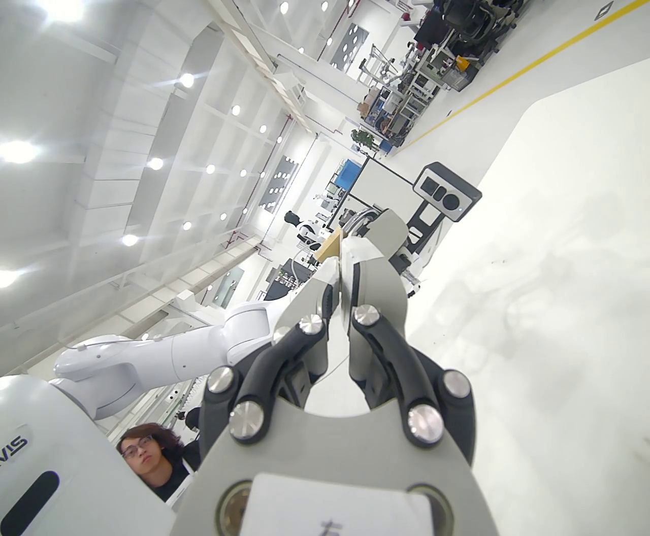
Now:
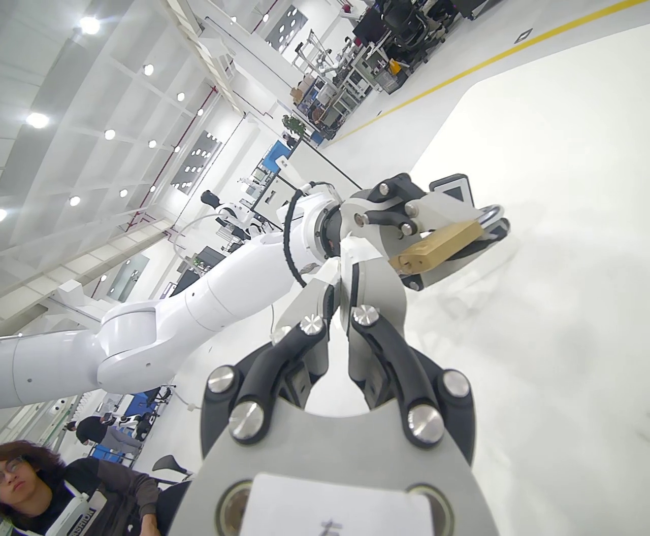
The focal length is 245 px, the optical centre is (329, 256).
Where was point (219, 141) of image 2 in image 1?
[296, 163]
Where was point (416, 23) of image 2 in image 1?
[480, 14]
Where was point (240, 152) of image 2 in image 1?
[314, 170]
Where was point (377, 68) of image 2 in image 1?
[443, 68]
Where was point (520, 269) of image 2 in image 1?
[561, 288]
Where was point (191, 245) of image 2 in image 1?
[276, 258]
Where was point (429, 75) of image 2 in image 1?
[502, 66]
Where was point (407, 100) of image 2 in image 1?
[478, 96]
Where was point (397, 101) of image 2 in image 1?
[468, 98]
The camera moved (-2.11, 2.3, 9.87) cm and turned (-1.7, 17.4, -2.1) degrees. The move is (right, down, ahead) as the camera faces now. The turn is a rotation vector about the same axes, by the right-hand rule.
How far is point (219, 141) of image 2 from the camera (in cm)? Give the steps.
Match in image 1: (296, 163)
Lens distortion: small
With the camera's turn undone = (296, 163) rotated by (1.7, -17.4, 2.1) degrees = (218, 143)
Shift in y = 143 - 141 = 2 px, too small to triangulate
Depth ≈ 553.4 cm
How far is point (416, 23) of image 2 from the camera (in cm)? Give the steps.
Match in image 1: (480, 14)
Lens distortion: too large to triangulate
Depth ≈ 317.7 cm
